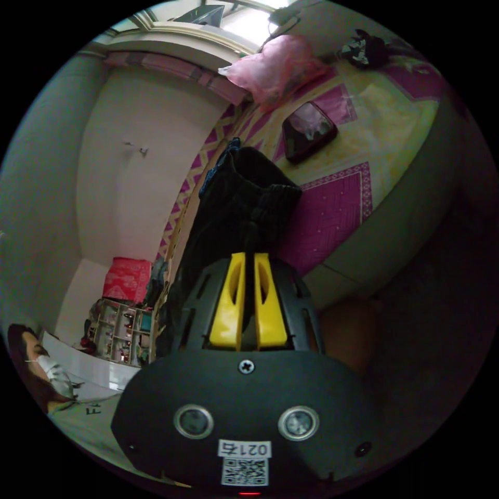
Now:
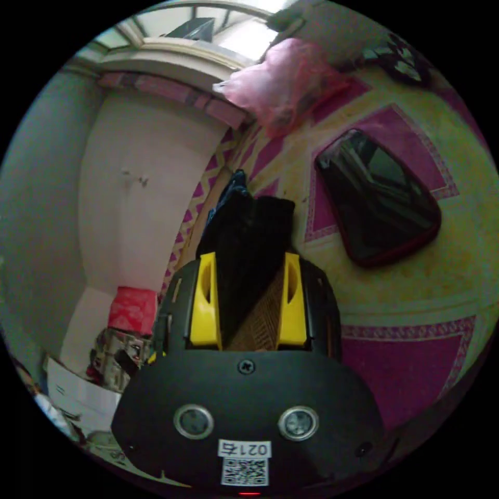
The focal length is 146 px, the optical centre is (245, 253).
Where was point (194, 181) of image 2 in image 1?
[193, 153]
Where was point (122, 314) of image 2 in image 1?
[117, 284]
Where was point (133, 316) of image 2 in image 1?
[128, 285]
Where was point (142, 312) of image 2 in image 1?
[136, 281]
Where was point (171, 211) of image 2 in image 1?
[168, 182]
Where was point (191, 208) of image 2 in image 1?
[188, 178]
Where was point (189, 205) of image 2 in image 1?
[187, 176]
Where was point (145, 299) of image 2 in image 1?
[139, 268]
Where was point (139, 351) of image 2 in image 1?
[131, 319]
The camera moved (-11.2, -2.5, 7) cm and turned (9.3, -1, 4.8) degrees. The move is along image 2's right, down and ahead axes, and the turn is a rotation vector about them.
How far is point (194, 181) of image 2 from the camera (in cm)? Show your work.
Same point in image 1: (193, 153)
Lens distortion: too large to triangulate
Estimated depth ~ 266.1 cm
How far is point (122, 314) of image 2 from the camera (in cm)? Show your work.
Same point in image 1: (117, 284)
Lens distortion: too large to triangulate
Estimated depth ~ 314.6 cm
